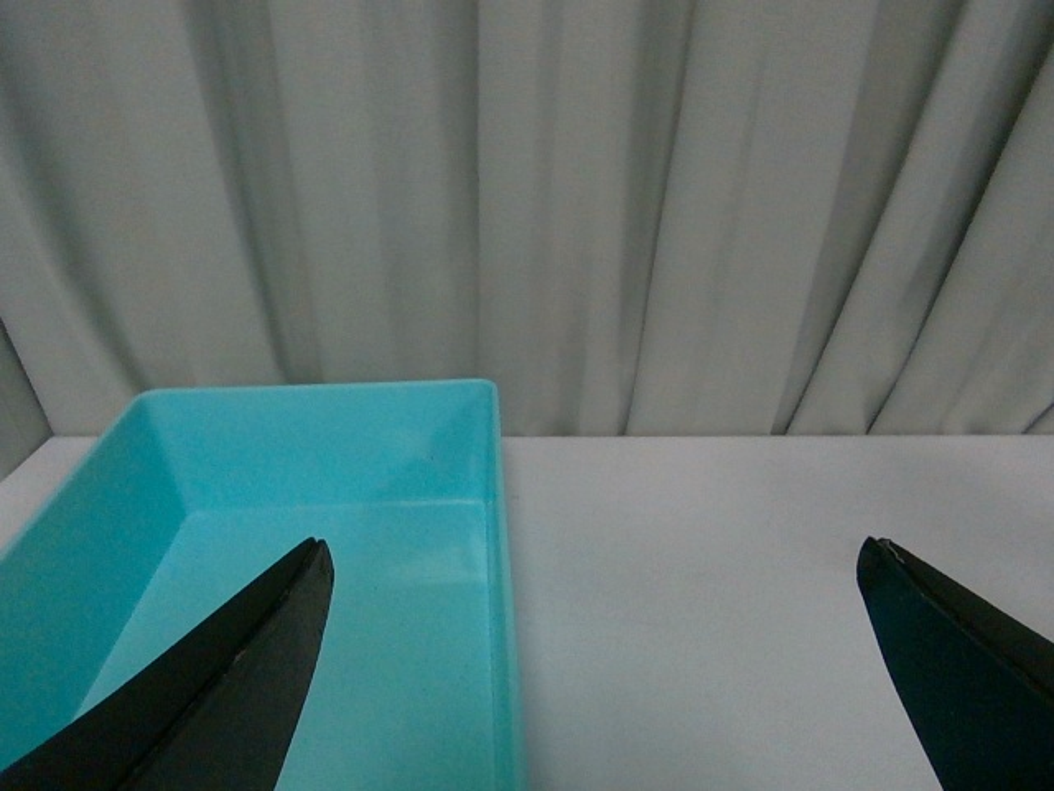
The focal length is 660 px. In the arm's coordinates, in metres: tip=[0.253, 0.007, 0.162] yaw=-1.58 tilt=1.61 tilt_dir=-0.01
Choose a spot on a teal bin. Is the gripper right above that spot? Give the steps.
Teal bin: at (206, 482)
Where the gripper would land: below the image
Error right in the image ≈ -0.233 m
Error up in the image ≈ 0.312 m
Image right, in the arm's axes = (cos(yaw), sin(yaw)) = (cos(-1.58), sin(-1.58)) = (-0.009, -1.000)
Image up, in the arm's axes = (-sin(yaw), cos(yaw)) = (1.000, -0.009)
Move = error right × image right + error up × image up = -0.233 × (-0.009, -1.000) + 0.312 × (1.000, -0.009) = (0.314, 0.230) m
Target = tip + move = (0.253, 0.007) + (0.314, 0.230) = (0.567, 0.237) m
Distance to move = √(0.314² + 0.230²) = 0.389 m
Lined up (within 0.02 m)? 0.389 ≥ 0.02, so no
